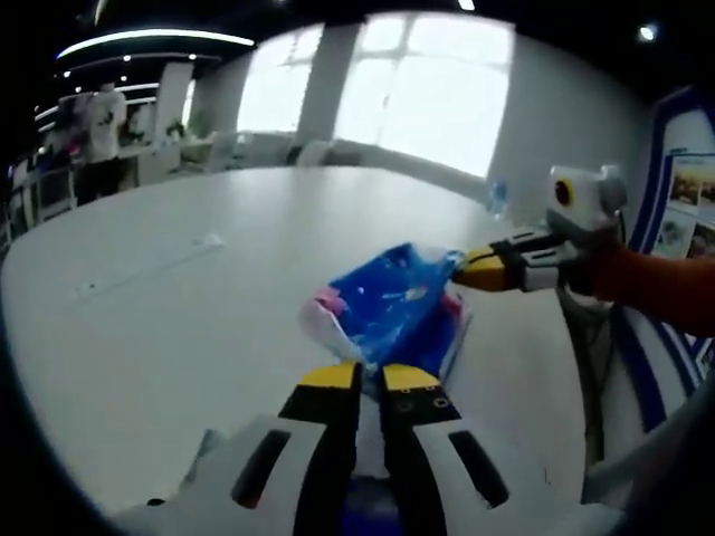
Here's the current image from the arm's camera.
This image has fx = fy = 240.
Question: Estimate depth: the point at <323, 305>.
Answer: 143 millimetres

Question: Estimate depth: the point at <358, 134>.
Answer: 2366 millimetres

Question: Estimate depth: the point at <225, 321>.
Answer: 206 millimetres

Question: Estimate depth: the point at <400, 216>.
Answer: 668 millimetres

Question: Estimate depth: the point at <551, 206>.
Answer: 183 millimetres

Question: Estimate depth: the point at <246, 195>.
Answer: 565 millimetres

